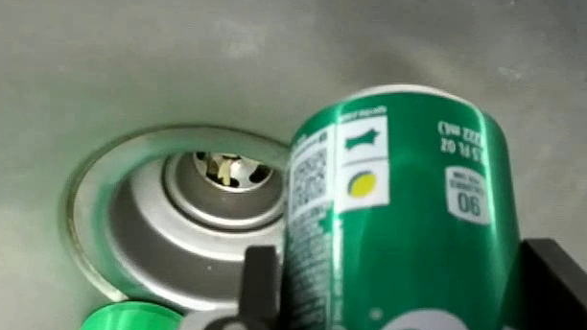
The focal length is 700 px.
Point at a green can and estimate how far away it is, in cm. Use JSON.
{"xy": [412, 202], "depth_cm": 14.3}
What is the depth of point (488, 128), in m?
0.162
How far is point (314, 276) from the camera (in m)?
0.146
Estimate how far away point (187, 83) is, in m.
0.217
